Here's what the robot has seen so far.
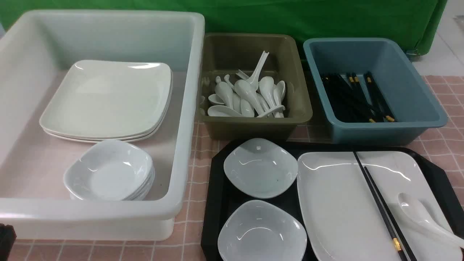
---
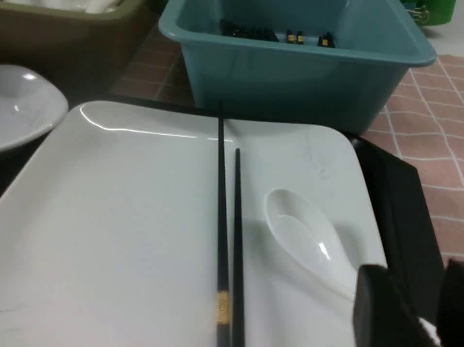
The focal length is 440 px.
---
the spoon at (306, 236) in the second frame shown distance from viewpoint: 29.8 cm
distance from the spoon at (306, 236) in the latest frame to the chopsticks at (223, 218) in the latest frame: 5.9 cm
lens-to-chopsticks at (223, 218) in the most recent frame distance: 30.6 cm
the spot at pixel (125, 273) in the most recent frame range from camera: 26.6 cm
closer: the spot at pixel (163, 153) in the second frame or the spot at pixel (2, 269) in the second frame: the spot at pixel (2, 269) in the second frame
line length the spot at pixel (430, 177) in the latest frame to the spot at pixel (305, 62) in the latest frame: 14.9 cm
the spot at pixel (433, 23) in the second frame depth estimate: 63.7 cm
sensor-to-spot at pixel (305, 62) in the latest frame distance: 34.9 cm
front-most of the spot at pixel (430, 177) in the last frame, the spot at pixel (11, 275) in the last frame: the spot at pixel (11, 275) in the last frame
